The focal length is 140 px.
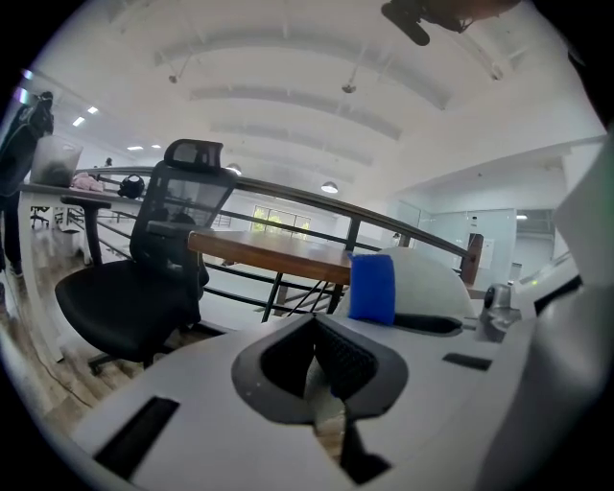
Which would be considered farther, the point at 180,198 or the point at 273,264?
the point at 180,198

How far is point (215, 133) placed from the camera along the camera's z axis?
3547 millimetres

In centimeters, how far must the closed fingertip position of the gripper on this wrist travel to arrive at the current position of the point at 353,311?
3.6

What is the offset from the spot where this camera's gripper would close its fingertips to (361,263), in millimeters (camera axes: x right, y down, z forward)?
(38, -37, 14)

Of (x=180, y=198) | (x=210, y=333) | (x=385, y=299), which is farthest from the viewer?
(x=210, y=333)

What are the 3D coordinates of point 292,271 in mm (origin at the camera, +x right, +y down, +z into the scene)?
(-24, 39, 200)

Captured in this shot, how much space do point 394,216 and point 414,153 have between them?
165.3 centimetres

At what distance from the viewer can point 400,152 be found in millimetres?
2714

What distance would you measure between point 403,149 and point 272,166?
14.170 feet

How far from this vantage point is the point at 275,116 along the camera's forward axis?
116.69 inches

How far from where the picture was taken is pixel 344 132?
313.8 cm

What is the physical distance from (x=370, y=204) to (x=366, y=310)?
4.599 meters

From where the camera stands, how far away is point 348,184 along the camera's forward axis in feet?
18.006

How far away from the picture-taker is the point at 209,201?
59.6 cm

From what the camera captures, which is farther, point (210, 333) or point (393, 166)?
point (393, 166)

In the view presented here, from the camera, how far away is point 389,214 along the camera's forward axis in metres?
3.488

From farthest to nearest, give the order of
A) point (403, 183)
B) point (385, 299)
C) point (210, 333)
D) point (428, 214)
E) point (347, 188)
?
1. point (347, 188)
2. point (428, 214)
3. point (403, 183)
4. point (210, 333)
5. point (385, 299)

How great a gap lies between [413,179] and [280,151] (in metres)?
4.005

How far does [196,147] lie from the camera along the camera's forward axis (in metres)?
0.546

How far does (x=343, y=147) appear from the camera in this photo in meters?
3.688

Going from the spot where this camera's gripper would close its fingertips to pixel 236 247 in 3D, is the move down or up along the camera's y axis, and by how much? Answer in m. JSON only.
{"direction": "up", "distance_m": 0.048}

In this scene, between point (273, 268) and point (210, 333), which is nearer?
point (273, 268)

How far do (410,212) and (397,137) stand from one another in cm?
205.6

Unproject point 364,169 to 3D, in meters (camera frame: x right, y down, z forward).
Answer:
(1.860, -2.565, 4.459)

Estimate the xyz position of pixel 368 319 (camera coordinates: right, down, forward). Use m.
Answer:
(0.054, 0.069, 0.119)

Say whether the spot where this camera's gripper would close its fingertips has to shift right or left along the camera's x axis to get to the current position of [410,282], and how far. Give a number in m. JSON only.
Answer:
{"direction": "right", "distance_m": 0.137}

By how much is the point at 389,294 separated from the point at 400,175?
3543 mm
